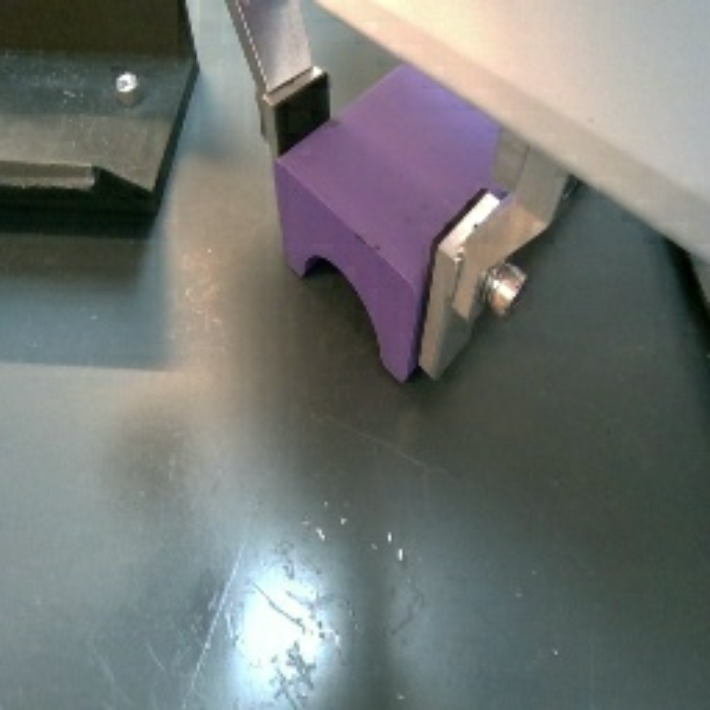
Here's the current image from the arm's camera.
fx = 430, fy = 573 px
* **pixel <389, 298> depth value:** 12.6 cm
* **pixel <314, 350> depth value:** 14.9 cm
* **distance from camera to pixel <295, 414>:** 13.9 cm
